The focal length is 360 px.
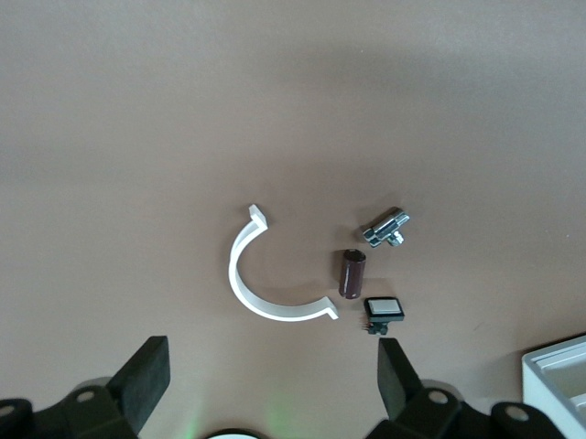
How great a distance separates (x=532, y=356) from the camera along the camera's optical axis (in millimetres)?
581

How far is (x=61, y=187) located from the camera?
39.1 centimetres

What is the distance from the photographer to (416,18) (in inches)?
13.61

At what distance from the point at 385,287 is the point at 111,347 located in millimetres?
402

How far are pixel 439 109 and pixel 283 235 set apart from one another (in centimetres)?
23.2

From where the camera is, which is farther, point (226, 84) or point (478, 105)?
point (478, 105)

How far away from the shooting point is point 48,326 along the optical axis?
47.9cm

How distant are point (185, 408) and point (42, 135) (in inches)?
18.15

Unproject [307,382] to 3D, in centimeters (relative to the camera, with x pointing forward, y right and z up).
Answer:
(58.2, 1.9, -26.3)

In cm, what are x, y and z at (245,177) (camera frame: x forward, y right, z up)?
(40.7, -5.7, 5.2)

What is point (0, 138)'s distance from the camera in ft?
1.19

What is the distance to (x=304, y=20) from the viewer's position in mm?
337

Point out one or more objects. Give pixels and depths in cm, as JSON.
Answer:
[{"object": "small fitting", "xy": [385, 229], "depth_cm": 43.6}, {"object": "curved white bracket", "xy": [251, 300], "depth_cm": 47.2}]

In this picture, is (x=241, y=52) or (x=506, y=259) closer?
(x=241, y=52)

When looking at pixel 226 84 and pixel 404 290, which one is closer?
pixel 226 84

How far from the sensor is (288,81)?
0.36 meters

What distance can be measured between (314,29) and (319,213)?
20.0 cm

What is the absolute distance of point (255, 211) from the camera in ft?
1.35
